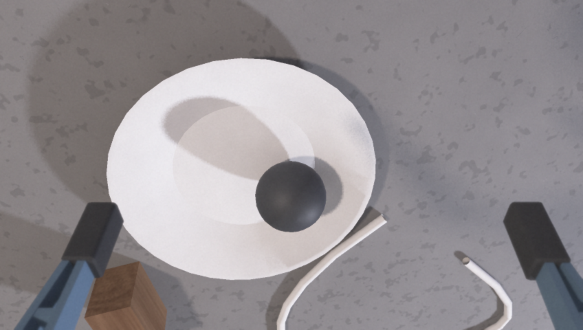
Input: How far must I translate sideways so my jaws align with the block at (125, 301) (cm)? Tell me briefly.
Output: Should be 11.4 cm left.
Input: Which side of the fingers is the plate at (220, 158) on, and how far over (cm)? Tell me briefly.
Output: 5.2 cm left to line up with the plate at (220, 158).
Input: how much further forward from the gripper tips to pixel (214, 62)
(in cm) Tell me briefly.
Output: 13.2 cm.
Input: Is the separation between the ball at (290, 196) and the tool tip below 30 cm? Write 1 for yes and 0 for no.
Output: 1
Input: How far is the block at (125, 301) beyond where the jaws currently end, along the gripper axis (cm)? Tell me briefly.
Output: 8.4 cm in the pointing direction.
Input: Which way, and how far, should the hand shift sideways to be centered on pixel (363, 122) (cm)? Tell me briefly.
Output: Something like 3.3 cm right.
